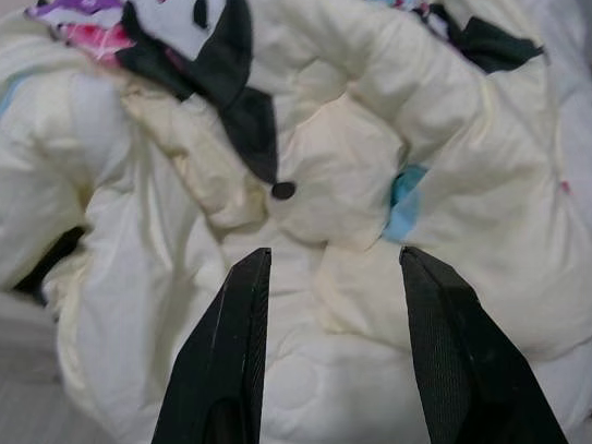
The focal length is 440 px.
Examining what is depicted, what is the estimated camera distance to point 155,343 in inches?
11.25

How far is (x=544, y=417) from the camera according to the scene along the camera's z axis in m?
0.07

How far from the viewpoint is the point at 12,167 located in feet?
0.91

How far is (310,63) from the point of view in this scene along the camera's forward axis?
0.29 m

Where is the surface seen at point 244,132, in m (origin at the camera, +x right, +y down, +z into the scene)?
(-0.036, -0.062, 0.308)

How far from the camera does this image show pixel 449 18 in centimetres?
40.8

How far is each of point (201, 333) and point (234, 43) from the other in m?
0.25

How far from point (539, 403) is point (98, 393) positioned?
11.15 inches

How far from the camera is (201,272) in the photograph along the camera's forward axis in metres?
0.31

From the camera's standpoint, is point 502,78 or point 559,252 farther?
point 502,78

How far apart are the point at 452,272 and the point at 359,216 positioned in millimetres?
214

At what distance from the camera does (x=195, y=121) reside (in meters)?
0.32

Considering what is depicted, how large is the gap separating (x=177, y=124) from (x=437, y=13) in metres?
0.27

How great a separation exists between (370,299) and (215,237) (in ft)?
0.40

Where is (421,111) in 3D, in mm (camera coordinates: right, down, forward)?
(72, -63, 254)

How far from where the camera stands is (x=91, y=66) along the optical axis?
0.33 meters

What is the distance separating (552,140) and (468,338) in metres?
0.33

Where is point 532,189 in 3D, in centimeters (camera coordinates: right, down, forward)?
(12.2, -1.7, 22.9)

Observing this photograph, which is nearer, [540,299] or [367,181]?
[540,299]

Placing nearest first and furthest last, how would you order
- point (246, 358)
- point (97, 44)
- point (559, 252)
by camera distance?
point (246, 358), point (559, 252), point (97, 44)

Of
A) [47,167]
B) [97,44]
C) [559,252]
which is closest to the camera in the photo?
[559,252]

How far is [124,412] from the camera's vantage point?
285 mm
